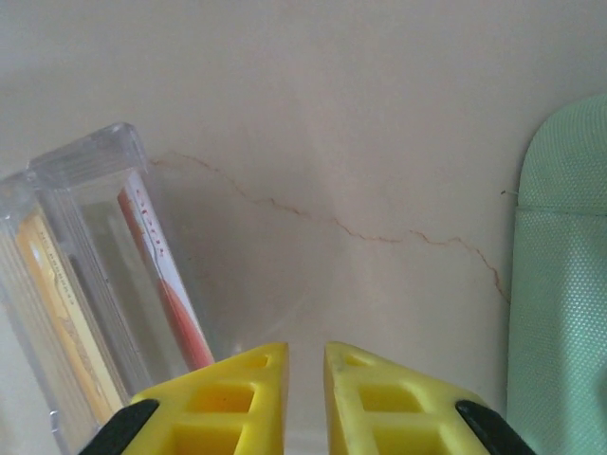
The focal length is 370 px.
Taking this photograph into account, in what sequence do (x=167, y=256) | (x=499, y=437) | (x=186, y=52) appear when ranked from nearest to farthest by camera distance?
(x=499, y=437), (x=167, y=256), (x=186, y=52)

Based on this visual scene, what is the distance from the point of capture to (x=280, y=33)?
15.4 cm

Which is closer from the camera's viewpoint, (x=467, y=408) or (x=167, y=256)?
(x=467, y=408)

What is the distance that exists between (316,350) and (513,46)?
0.523ft

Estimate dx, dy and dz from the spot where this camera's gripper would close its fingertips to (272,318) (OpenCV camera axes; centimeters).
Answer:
(-1.4, 0.7, 7.2)

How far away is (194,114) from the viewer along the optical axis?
15.5 centimetres

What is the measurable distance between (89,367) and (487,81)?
195 millimetres

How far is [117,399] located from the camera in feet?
0.391

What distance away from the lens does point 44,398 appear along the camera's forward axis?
6.42 inches

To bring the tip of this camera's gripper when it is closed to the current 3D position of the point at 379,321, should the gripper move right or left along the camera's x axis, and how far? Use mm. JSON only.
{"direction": "right", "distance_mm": 34}

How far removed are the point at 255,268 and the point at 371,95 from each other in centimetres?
9.0

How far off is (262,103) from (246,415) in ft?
0.417

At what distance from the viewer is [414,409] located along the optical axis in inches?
2.72

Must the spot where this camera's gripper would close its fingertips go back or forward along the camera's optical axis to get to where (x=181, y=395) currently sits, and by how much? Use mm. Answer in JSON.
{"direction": "back", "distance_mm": 29}

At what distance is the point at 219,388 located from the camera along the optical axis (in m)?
0.071

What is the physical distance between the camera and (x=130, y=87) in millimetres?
152

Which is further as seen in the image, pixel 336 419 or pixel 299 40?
pixel 299 40

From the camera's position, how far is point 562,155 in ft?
0.463

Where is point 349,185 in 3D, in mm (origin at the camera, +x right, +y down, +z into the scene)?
(21, -18, 162)

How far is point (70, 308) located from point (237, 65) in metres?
0.110

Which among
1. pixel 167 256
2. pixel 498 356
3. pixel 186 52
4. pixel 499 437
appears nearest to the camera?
pixel 499 437

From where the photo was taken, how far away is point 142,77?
0.152 m

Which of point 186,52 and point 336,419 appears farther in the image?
point 186,52

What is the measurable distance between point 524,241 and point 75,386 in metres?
0.205

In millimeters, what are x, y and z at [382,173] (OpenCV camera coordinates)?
(35, -23, 162)

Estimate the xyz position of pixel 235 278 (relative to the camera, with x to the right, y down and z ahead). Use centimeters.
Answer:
(-2.9, 2.2, 16.3)

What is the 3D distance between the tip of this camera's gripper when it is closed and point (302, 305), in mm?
72
